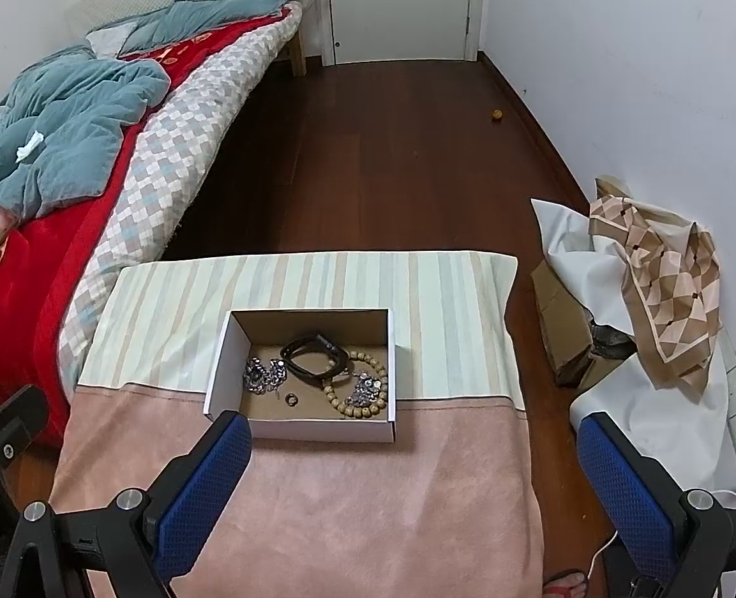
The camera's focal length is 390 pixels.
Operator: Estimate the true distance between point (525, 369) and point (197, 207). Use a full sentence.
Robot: Point (197, 207) lies at a distance from point (525, 369) of about 121.4 centimeters.
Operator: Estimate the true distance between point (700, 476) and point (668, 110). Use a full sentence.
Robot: Point (668, 110) lies at a distance from point (700, 476) of about 79.2 centimeters.
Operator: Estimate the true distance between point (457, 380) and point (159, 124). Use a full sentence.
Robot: Point (159, 124) lies at a distance from point (457, 380) of about 86.7 centimeters.
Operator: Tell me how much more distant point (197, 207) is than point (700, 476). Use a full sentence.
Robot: The difference in camera distance, point (197, 207) minus point (700, 476), is 85.4 centimeters.
